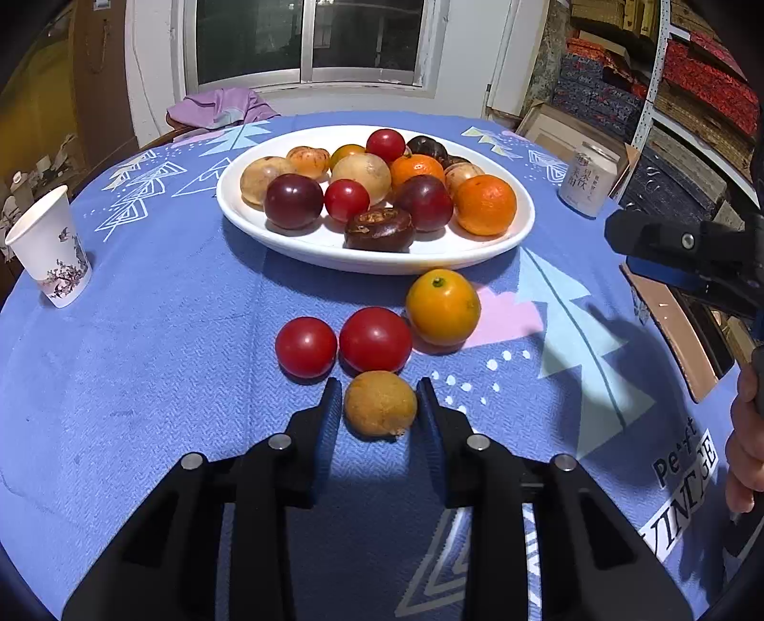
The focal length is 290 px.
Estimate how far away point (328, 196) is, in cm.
17.5
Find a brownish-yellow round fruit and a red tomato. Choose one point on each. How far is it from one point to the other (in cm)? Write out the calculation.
Brownish-yellow round fruit: at (380, 404), depth: about 10.4 cm
Red tomato: at (375, 339), depth: about 12.0 cm
Difference in the image plane: about 2.3 cm
Depth difference = 12.0 - 10.4 = 1.6 cm
Straight-line distance = sqrt(difference in the image plane^2 + depth difference^2) = sqrt(2.3^2 + 1.6^2) = 2.8 cm
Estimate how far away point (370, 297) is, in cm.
16.7
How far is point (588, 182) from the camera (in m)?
0.261
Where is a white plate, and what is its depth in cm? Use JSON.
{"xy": [290, 242], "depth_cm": 13.5}
